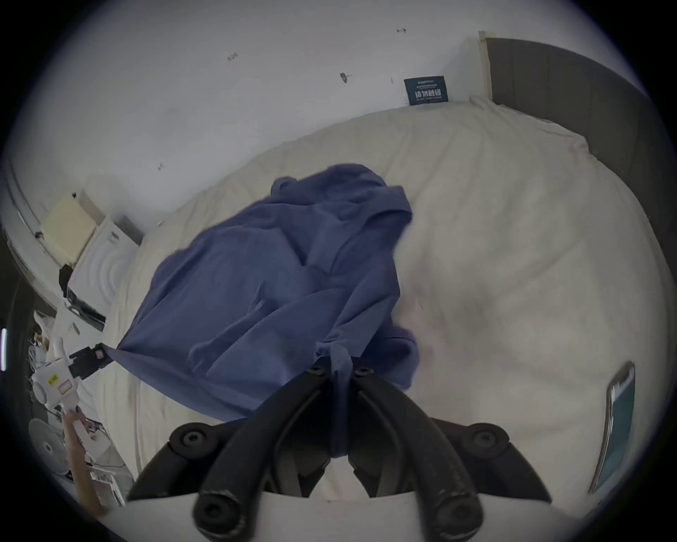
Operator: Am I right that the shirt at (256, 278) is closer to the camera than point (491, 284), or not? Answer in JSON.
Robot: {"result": false}
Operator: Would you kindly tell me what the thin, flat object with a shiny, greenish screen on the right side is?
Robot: It appears to be a smartphone lying on the pale sheet.
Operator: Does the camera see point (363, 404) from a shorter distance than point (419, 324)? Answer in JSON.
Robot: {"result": true}
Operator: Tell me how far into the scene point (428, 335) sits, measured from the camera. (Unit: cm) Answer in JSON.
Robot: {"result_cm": 15.9}
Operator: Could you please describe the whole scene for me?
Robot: A black gripper in the foreground is holding part of a crumpled blue garment on a bed covered with a pale sheet, while another gripping device holds the garment at the left. A phone lies on the sheet to the right, and a small dark card with white print stands near the white wall. A person's arm and some household items can be seen at the left edge.
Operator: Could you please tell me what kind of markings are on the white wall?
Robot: The white wall has a few small, dark scuffs or chipped spots scattered across it.
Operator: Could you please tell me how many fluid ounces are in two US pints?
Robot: Two US pints are equal to 32 US fluid ounces.
